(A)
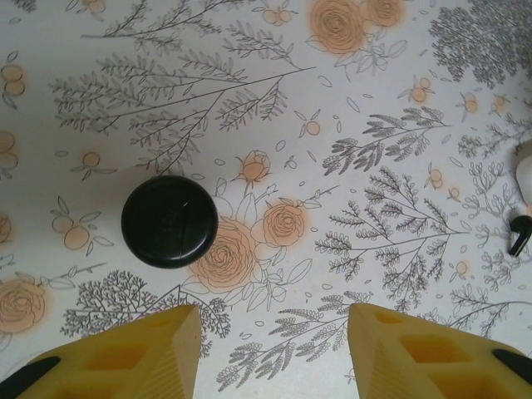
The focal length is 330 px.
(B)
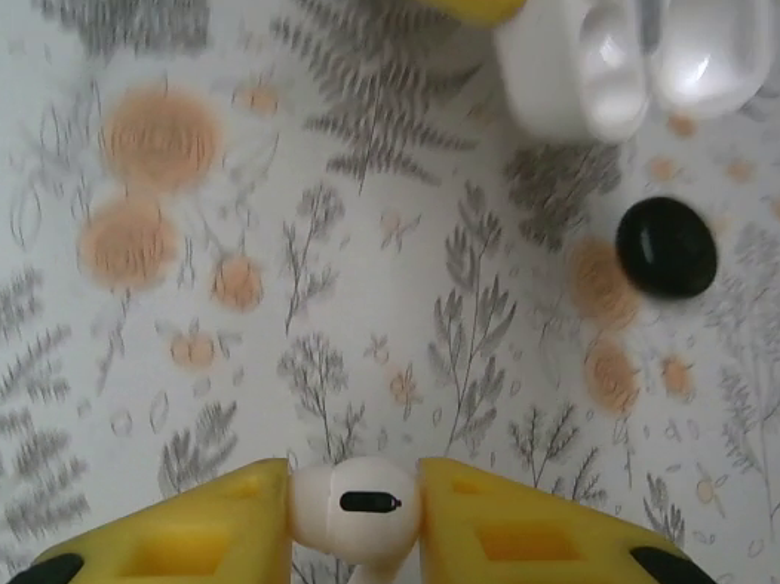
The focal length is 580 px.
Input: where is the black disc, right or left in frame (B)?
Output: right
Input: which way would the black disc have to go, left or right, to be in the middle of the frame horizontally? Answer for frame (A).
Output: right
